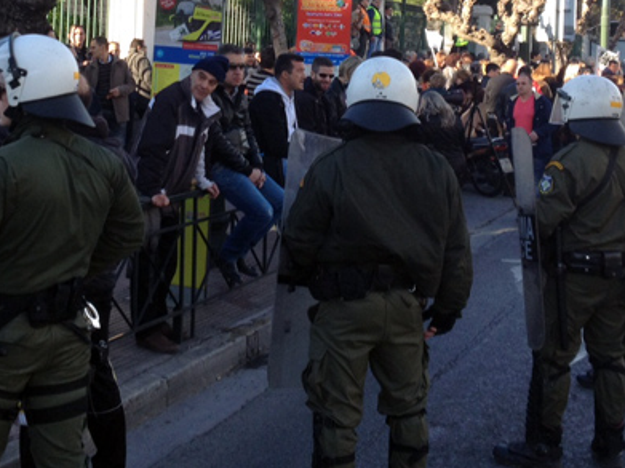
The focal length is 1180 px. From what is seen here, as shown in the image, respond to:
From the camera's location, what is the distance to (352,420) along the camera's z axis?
4.36 metres

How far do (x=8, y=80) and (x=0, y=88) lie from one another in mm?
1050

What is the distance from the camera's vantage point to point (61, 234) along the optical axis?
3.75 meters

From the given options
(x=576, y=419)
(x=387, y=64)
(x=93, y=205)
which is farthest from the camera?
(x=576, y=419)

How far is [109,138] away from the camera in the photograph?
4957 millimetres

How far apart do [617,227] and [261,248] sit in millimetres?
4451

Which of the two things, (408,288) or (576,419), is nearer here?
(408,288)

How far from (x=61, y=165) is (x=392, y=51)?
7.60 metres

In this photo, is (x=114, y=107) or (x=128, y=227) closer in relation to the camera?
(x=128, y=227)

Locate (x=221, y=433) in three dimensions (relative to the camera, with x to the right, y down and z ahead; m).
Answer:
(-0.47, 1.02, 6.05)

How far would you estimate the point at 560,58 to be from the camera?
82.9 feet

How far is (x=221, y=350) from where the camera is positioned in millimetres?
6999

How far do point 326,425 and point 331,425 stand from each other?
0.07 feet

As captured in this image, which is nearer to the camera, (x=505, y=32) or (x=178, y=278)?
(x=178, y=278)

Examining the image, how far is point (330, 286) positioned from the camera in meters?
4.39

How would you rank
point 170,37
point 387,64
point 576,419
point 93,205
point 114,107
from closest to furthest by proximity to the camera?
1. point 93,205
2. point 387,64
3. point 576,419
4. point 170,37
5. point 114,107

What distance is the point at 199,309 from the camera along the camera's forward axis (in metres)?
8.06

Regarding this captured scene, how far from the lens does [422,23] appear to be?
1058 inches

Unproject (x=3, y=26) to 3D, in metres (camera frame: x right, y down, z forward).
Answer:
(-1.93, -1.30, 7.33)

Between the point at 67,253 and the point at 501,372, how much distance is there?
4101 millimetres

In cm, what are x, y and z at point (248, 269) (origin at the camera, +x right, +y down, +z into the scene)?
(-46, 25, 848)

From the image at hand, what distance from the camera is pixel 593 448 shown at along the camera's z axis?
18.7 ft

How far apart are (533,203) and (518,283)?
15.8 ft
